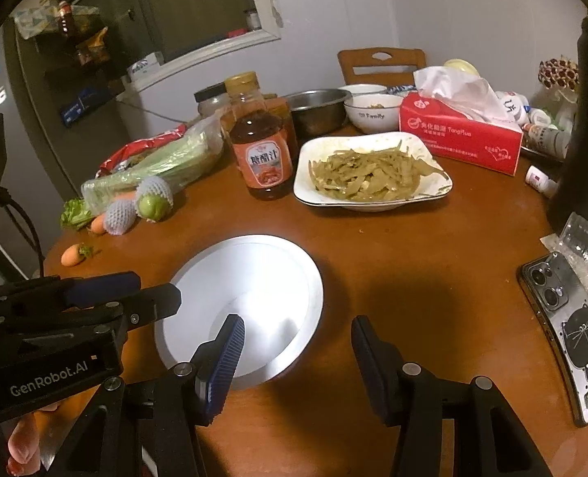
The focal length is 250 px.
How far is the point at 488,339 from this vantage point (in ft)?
0.427

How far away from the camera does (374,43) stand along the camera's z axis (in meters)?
0.993

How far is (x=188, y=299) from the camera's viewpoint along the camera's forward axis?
16.3 centimetres

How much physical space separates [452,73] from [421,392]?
1.226 ft

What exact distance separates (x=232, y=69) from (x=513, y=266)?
53.31 inches

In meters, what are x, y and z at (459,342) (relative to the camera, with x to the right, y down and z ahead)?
(0.116, 0.071, 0.137)

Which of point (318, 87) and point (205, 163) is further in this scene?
point (318, 87)

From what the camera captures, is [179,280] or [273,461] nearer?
[273,461]

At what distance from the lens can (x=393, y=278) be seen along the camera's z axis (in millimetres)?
190

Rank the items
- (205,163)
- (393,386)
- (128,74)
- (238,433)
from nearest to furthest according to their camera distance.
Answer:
(393,386)
(238,433)
(205,163)
(128,74)

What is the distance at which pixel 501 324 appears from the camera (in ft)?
0.438

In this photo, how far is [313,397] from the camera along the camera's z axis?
13.8 centimetres

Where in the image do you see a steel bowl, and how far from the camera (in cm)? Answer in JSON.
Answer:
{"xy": [316, 110], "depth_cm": 38.1}

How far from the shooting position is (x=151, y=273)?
25.9 centimetres

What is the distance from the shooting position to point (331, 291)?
0.195m

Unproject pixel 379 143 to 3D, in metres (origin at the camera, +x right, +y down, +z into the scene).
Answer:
(0.115, -0.131, 0.314)

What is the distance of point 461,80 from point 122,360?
1.675ft

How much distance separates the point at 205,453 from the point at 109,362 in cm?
11.4
